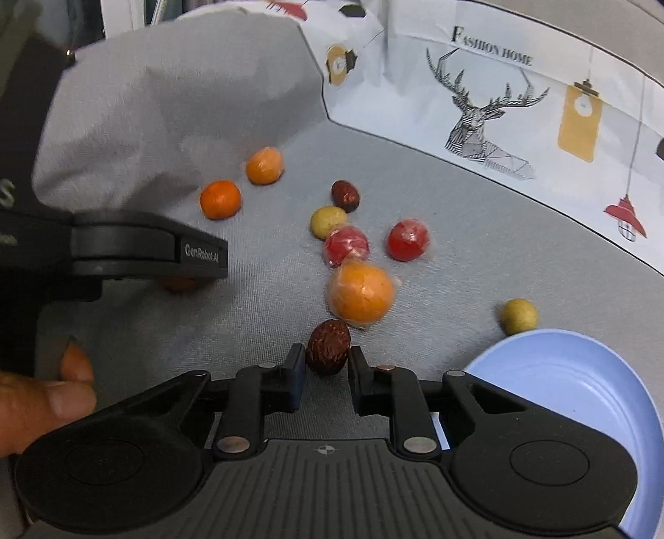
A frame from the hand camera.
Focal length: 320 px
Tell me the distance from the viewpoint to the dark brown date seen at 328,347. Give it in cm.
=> Around 14.3 centimeters.
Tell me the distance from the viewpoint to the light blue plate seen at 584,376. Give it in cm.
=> Around 15.3 centimeters.
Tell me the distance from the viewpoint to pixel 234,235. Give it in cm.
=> Around 25.1 centimeters.
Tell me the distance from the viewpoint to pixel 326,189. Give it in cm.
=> Around 29.3 centimeters.
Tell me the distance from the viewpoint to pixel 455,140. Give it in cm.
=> Around 36.8 centimeters.
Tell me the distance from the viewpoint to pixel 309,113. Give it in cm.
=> Around 35.0 centimeters.
